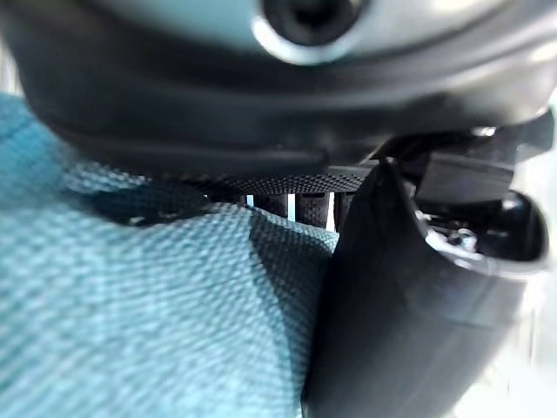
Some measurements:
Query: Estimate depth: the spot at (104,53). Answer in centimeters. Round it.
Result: ~4 centimeters
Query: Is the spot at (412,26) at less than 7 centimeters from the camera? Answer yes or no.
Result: yes
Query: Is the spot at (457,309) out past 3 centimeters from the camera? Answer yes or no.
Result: yes
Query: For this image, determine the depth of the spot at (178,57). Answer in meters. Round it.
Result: ~0.04 meters
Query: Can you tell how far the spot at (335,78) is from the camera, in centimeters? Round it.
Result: ~4 centimeters
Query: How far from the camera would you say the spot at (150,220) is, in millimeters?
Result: ~59 millimeters
